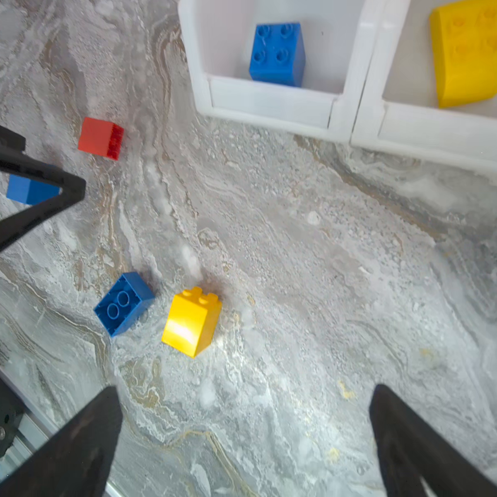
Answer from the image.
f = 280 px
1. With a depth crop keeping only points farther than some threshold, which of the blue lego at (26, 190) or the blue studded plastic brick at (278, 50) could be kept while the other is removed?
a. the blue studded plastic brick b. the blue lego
b
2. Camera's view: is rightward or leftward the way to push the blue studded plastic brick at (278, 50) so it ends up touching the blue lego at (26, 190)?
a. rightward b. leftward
b
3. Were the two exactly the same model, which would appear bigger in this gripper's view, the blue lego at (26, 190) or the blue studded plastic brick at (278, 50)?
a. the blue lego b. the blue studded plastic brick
b
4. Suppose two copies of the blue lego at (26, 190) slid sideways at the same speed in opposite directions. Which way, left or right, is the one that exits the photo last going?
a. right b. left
a
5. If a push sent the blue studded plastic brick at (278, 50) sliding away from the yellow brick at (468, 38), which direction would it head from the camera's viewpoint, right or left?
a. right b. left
b
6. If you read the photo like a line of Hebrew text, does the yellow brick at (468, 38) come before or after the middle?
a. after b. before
b
